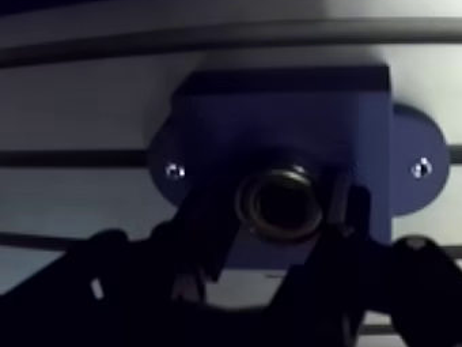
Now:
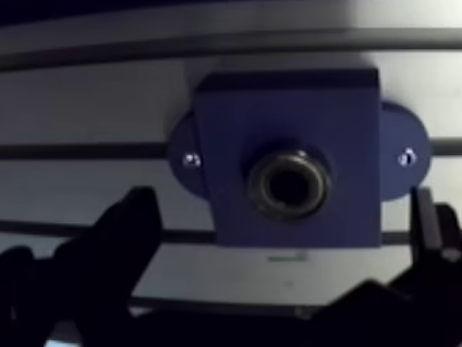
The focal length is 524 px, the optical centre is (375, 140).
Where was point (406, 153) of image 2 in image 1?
[421, 163]
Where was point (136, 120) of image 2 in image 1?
[113, 125]
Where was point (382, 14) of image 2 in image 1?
[395, 1]
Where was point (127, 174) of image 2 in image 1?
[106, 183]
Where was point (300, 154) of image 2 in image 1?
[296, 169]
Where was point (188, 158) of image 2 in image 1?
[170, 169]
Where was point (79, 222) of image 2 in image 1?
[60, 234]
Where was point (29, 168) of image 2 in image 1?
[2, 176]
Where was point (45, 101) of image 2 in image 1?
[15, 104]
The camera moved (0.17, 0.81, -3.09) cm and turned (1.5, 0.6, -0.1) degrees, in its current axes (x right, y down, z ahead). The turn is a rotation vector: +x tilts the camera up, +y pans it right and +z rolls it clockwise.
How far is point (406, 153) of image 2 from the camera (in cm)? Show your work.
In image 1: (421, 163)
Lens distortion: small
Without the rotation = (421, 163) rotated by (-1.5, -0.6, 0.1) degrees = (415, 177)
Shift in y = 177 − 153 = 24 px
Pixels from centre = 177 − 140 = 37 px
Depth = (focal length × move down − pixels from centre × move ahead) / shift = (524 × 0.81 − 37 × (-3.09)) / 24 = (424.44 − (-114.33)) / 24 = 538.77 / 24 = 22.4 cm
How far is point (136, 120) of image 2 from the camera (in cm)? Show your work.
In image 1: (113, 125)
Lens distortion: too large to triangulate
Depth by eye ≈ 22.7 cm
